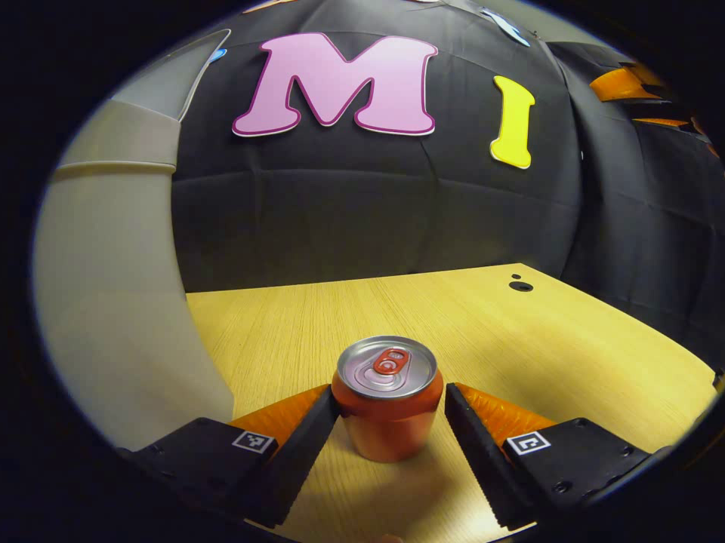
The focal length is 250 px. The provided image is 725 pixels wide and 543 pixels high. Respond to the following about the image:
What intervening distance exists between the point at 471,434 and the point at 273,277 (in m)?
0.468

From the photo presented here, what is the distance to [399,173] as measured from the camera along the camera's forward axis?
0.414m

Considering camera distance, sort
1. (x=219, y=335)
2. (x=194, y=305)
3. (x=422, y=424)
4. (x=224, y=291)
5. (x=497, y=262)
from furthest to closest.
(x=497, y=262), (x=224, y=291), (x=194, y=305), (x=219, y=335), (x=422, y=424)

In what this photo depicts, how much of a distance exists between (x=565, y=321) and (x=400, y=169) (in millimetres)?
458

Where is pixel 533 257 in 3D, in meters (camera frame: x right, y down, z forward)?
(0.541, -0.056, 0.628)

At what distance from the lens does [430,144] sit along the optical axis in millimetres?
390

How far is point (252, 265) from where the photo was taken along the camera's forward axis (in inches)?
17.72

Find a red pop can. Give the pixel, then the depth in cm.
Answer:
(386, 411), 10.4 cm

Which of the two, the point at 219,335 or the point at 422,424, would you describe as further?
the point at 219,335

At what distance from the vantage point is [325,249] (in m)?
0.468

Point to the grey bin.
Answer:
(115, 302)

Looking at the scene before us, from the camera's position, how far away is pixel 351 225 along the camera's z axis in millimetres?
453

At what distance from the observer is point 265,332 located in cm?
34.0

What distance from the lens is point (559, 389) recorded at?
7.36 inches

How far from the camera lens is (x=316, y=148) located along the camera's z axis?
357mm

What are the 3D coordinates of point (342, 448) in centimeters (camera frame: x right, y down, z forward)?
(-2.5, 17.8, 16.0)

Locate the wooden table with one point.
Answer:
(552,346)

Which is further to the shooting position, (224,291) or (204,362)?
(224,291)

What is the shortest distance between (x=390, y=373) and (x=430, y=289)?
378 millimetres

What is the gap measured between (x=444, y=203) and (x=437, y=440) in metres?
0.469
